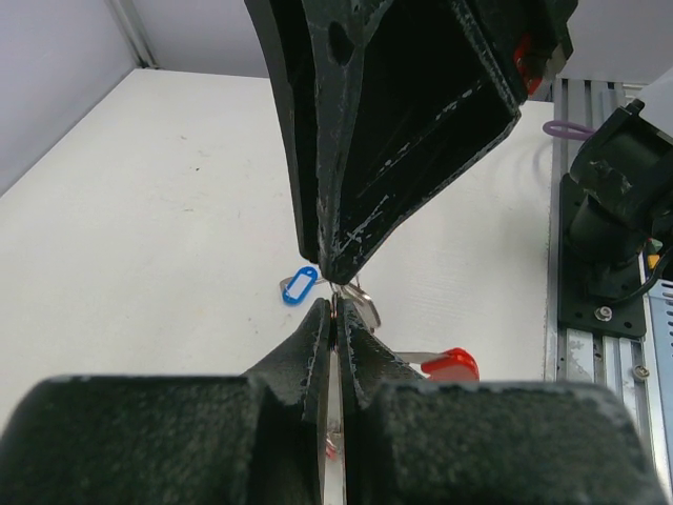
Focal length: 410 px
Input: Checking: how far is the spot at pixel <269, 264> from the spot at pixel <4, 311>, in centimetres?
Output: 29.6
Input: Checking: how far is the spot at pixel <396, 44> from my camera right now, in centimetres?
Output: 10.4
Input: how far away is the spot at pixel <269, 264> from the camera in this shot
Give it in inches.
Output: 17.6
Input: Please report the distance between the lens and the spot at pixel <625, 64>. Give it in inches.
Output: 21.9
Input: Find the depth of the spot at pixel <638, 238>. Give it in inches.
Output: 14.0
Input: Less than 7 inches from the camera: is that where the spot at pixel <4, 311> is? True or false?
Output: false
